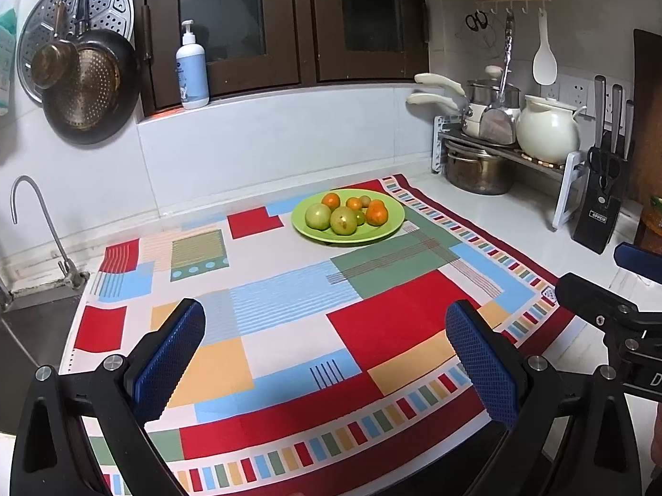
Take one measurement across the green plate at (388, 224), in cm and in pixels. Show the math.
Physical size ≈ 22.3 cm
Opposite edges: (291, 217), (405, 217)
Apparent size = 405 - 291 = 114 px
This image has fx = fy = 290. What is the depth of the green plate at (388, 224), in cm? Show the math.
Distance from the camera = focal length × physical size / apparent size = 290 × 22.3 / 114 = 56.7 cm
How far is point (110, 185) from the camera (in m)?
0.489
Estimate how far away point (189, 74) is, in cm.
47.9
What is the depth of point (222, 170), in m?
0.585
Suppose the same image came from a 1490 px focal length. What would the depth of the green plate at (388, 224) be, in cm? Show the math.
Distance from the camera = focal length × physical size / apparent size = 1490 × 22.3 / 114 = 291.5 cm
